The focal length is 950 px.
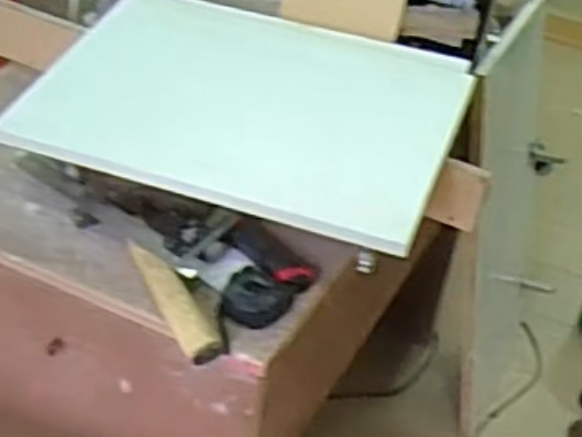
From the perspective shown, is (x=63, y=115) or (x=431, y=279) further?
(x=431, y=279)

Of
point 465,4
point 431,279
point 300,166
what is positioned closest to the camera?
point 300,166

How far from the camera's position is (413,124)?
112.8 cm

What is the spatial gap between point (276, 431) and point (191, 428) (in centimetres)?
10.1

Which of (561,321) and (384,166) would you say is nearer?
(384,166)

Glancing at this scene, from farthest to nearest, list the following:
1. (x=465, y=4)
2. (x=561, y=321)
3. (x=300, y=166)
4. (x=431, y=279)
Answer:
1. (x=561, y=321)
2. (x=431, y=279)
3. (x=465, y=4)
4. (x=300, y=166)

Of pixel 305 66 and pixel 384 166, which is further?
pixel 305 66

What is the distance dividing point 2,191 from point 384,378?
3.138ft

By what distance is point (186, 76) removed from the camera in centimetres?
122.0

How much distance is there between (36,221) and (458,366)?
1004 mm

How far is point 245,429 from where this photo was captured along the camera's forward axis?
3.514 ft

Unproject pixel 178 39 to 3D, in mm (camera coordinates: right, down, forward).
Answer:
(-147, -234, 1269)

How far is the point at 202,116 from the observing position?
3.825 feet

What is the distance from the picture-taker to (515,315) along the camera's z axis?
2149mm

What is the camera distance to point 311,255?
44.66 inches

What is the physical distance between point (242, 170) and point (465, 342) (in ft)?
2.859

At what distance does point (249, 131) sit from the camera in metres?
1.148

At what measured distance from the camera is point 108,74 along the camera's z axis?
4.025 ft

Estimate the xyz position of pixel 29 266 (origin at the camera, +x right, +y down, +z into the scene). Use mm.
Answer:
(-293, 55, 1098)

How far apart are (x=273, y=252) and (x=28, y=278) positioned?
0.277 meters

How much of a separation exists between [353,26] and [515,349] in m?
0.969

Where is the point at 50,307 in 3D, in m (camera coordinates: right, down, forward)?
(-0.275, 0.102, 1.117)

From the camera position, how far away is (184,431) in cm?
112.1
